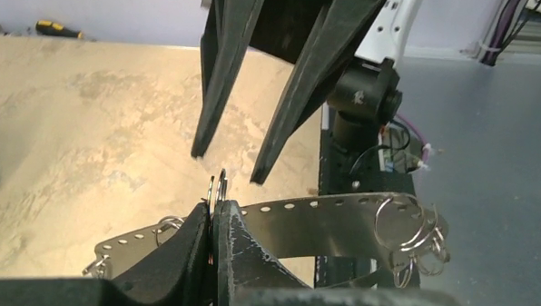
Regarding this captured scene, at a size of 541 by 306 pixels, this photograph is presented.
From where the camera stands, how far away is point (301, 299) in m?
0.035

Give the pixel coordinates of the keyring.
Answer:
[400,224]

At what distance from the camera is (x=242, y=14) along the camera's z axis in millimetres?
136

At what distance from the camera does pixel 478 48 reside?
74.7 centimetres

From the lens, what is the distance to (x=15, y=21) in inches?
33.14

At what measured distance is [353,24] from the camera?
14.0 cm

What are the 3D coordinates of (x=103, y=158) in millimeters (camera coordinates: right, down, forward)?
(-247, 8, 556)

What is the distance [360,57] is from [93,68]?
51.0 centimetres

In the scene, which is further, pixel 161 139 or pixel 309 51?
pixel 161 139

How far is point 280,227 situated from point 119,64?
2.168 feet

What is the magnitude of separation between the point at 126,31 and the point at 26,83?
0.803ft

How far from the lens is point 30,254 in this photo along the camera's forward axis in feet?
1.459

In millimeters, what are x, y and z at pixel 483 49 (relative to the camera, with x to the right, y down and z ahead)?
(388, -190, 737)

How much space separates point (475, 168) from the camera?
559 mm

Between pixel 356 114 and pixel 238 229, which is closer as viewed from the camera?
pixel 238 229

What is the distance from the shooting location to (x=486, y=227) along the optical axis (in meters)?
0.492

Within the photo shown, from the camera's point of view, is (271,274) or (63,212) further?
(63,212)

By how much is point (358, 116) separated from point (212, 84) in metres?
0.377
